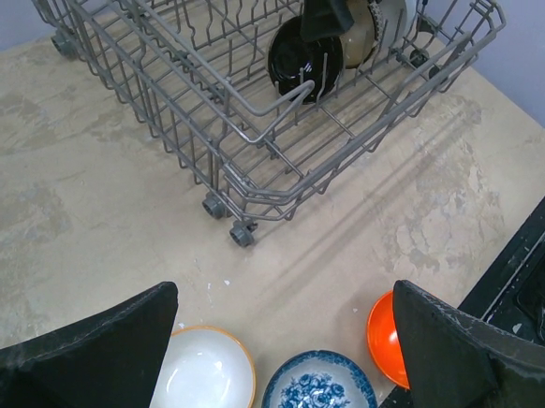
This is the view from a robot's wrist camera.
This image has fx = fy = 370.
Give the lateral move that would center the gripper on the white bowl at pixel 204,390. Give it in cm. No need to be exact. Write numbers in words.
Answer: left ten centimetres
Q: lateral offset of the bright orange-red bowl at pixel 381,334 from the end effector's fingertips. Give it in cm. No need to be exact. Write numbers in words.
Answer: right ten centimetres
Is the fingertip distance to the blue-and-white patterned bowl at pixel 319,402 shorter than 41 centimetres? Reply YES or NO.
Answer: YES
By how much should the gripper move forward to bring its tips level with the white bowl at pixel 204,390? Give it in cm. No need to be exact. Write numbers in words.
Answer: five centimetres
